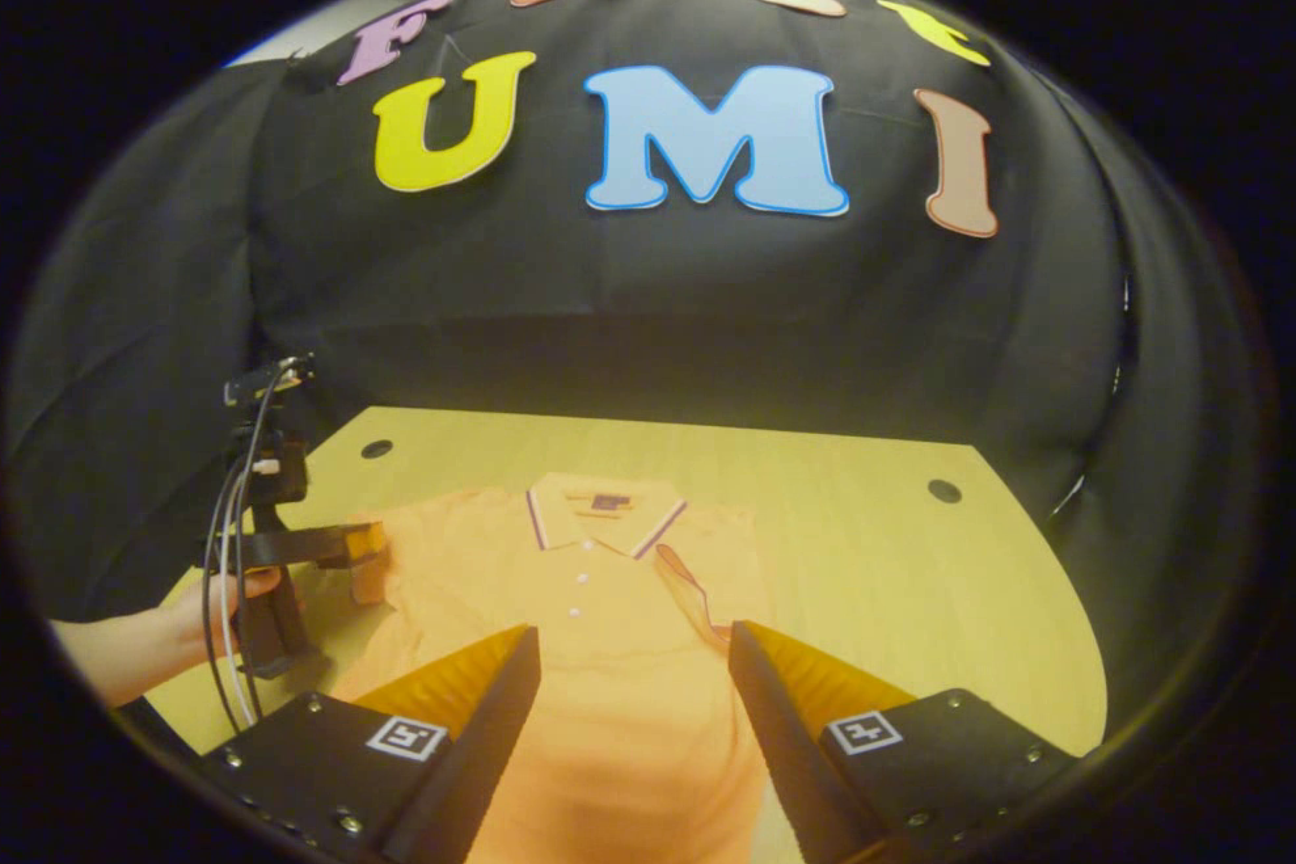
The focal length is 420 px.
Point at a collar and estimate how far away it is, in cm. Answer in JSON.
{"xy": [645, 504], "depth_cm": 45.3}
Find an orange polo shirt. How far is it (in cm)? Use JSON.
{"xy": [586, 556], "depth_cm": 39.2}
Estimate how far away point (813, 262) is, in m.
0.471
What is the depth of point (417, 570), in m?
0.361
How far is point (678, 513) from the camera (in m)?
0.439
